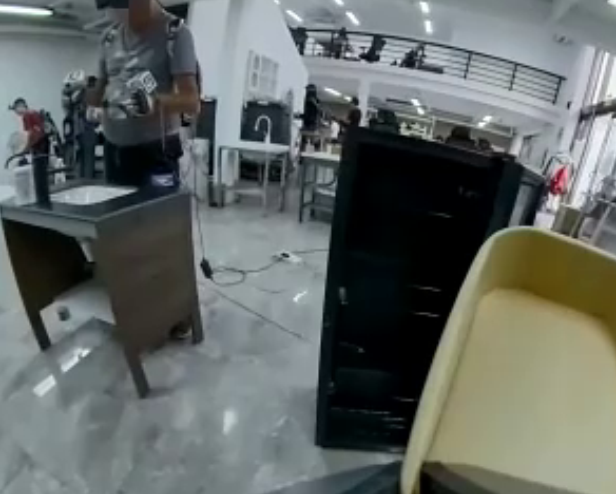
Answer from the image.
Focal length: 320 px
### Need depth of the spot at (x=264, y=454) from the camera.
roughly 1.032 metres

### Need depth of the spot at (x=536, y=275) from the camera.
roughly 0.139 metres

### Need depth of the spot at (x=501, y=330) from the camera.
roughly 0.133 metres

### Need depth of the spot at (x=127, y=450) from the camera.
roughly 1.024 metres

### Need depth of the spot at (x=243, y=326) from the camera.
roughly 1.811 metres

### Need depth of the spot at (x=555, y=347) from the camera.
roughly 0.121 metres

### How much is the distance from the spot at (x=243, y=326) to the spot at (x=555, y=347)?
roughly 1.804 metres

